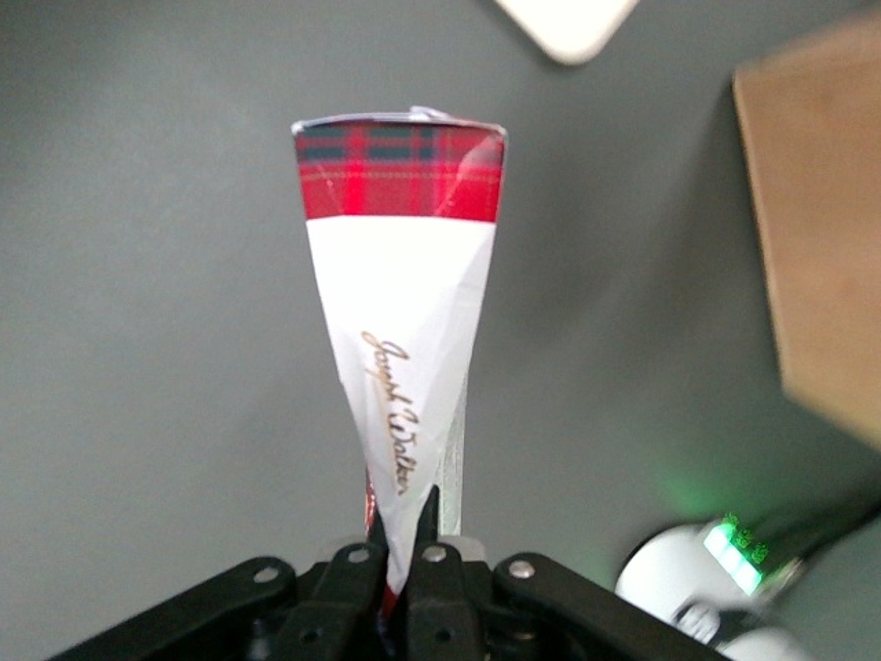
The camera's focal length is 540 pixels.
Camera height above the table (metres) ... 0.483
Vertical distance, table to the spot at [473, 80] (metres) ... 0.000
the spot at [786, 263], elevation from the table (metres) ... 0.044
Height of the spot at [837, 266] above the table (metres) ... 0.106
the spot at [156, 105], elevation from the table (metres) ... 0.000
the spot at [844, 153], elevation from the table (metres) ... 0.123
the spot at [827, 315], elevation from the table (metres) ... 0.090
